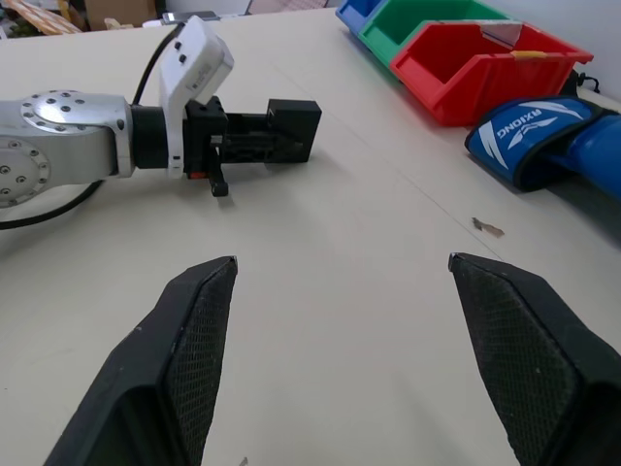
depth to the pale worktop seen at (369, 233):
30.8cm
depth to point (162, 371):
5.8cm
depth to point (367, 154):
39.2cm
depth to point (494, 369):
8.0cm
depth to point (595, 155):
31.8cm
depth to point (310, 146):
35.5cm
